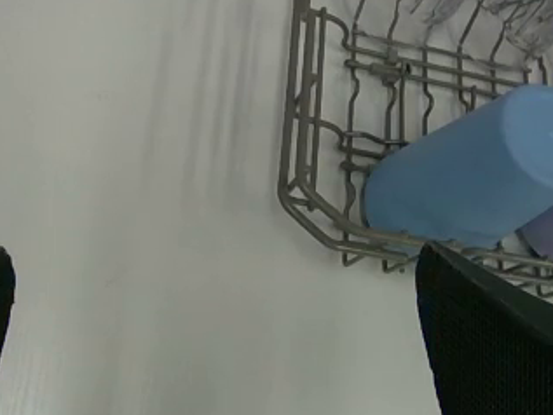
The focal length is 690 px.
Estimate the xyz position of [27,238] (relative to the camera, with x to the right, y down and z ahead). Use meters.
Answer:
(-0.155, 0.019, 0.413)

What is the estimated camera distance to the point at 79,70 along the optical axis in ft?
1.488

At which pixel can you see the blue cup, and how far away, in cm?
(482,168), 36.6 cm

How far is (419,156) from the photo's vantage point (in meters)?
0.415

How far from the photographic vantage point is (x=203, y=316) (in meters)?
0.430

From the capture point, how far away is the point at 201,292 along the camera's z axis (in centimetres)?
43.4

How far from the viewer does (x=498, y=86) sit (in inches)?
21.32

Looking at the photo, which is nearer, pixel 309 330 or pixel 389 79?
pixel 309 330

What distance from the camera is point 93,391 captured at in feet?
1.311

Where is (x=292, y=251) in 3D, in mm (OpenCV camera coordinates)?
(9, 29, 458)

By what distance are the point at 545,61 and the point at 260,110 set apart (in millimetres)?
247

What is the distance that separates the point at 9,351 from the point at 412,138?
31.0 centimetres

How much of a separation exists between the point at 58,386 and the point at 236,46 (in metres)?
0.261

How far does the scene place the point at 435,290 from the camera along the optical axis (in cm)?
13.7

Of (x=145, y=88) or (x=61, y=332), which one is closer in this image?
(x=61, y=332)

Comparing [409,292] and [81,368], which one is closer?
[81,368]

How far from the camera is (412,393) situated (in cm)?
45.3

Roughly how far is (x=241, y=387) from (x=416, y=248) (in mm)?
137
